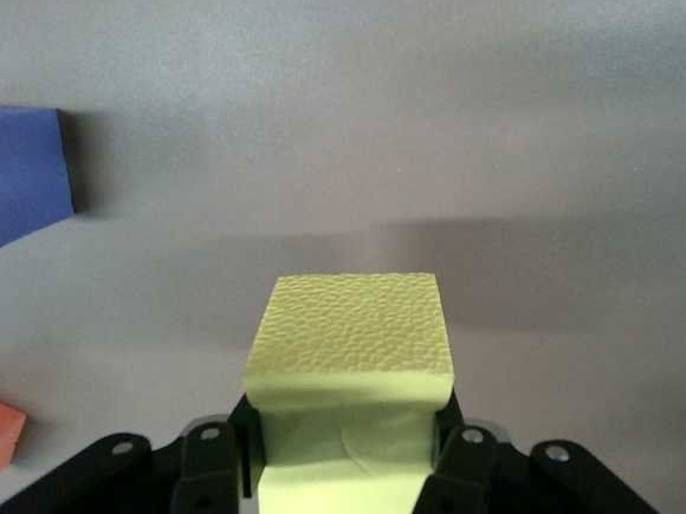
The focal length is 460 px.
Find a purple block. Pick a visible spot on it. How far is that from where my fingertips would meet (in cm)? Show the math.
Where the fingertips would meet: pixel (353, 408), depth ≈ 16.4 cm
Purple block: pixel (36, 192), depth ≈ 24.1 cm
Ahead = object depth - fingertip depth = 24.1 - 16.4 = 7.7 cm
Right of the fingertips ≈ -17.4 cm
Down from the fingertips ≈ -8.5 cm
Straight-line distance = √(ahead² + right² + down²) = √(7.7² + (-17.4)² + (-8.5)²) = 20.8 cm
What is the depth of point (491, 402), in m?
0.293
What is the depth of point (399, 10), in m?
0.219
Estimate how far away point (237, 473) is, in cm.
9.4
